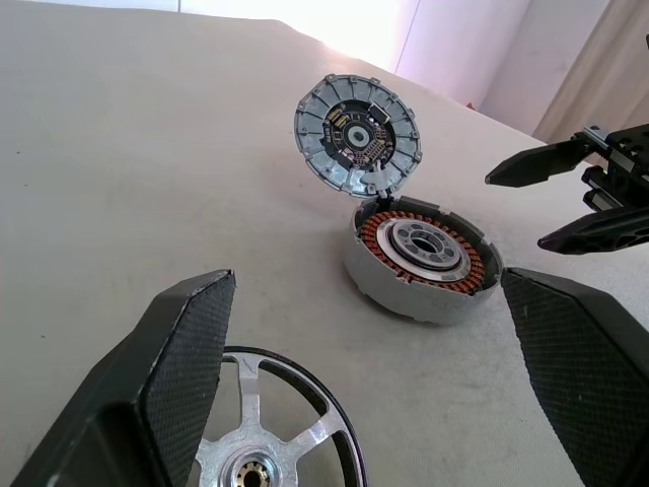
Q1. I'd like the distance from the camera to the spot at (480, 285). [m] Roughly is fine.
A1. 0.21

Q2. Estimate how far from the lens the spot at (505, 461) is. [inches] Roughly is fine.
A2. 6

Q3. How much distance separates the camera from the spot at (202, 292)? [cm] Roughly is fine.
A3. 8

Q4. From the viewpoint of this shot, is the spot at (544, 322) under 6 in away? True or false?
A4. True

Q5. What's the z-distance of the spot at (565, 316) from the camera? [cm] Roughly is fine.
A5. 8

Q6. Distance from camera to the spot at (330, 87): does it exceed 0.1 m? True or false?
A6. True

